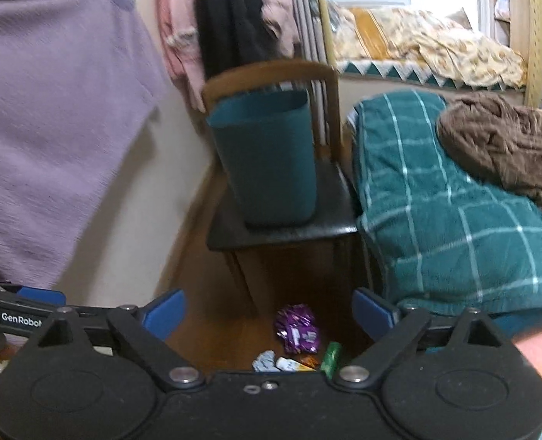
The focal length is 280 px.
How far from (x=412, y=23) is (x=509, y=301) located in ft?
6.370

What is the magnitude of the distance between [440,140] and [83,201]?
0.913 meters

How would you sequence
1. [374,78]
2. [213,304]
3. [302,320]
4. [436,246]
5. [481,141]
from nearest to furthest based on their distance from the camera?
[436,246] < [481,141] < [302,320] < [213,304] < [374,78]

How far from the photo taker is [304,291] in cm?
110.1

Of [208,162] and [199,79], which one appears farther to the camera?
[208,162]

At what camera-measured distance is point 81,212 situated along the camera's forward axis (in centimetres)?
56.1

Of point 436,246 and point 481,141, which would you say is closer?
point 436,246

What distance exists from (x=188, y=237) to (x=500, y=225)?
132.9cm

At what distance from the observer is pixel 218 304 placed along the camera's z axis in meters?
1.120

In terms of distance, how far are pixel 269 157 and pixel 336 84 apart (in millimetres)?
413

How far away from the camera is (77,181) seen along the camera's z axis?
564 millimetres

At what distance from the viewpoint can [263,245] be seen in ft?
2.410

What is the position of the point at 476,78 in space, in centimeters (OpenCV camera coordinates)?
(138.7, -96.0, 140.2)

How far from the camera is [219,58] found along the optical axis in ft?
3.788

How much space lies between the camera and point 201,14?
3.506ft

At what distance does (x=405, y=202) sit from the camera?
56.0 cm

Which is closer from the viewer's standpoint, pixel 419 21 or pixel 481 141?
pixel 481 141

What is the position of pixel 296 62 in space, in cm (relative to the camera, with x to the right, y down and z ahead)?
(7.9, -49.3, 80.4)

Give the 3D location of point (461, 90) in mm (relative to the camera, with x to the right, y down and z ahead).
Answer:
(1301, -894, 1506)

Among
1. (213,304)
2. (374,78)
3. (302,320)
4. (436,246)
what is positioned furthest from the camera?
(374,78)

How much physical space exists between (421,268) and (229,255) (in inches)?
21.34

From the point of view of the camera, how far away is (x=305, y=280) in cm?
113.5

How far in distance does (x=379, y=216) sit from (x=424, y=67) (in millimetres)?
1524
